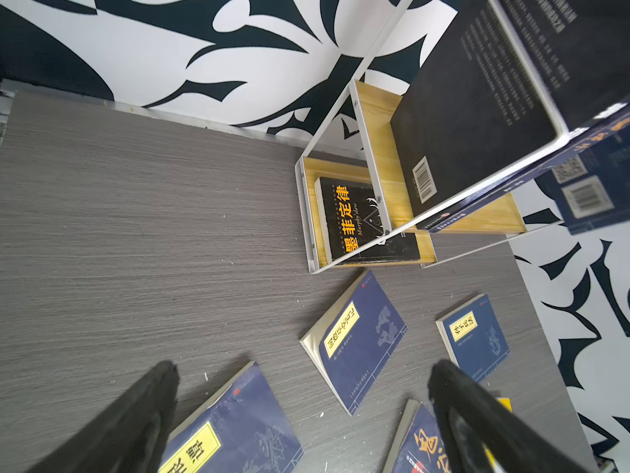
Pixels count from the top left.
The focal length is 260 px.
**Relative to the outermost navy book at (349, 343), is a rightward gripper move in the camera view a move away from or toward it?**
toward

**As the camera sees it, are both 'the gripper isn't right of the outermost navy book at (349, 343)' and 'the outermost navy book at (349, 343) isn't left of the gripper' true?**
yes

